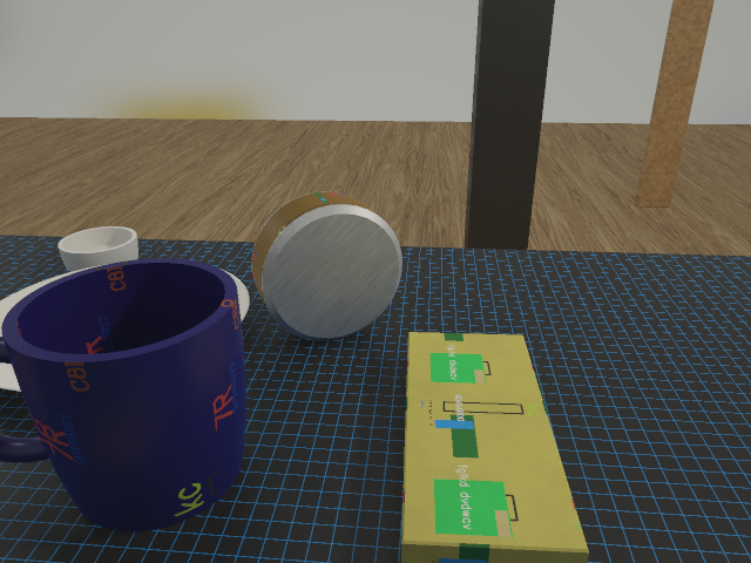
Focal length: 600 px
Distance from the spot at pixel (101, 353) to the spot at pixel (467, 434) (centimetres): 14.9 cm
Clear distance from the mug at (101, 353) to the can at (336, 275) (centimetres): 5.7 cm
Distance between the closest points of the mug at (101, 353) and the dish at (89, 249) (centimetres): 19.3 cm
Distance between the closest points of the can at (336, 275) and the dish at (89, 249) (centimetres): 15.4 cm
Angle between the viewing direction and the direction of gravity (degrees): 64 deg
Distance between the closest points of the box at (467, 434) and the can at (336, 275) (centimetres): 3.1 cm
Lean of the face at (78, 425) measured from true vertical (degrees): 2 deg
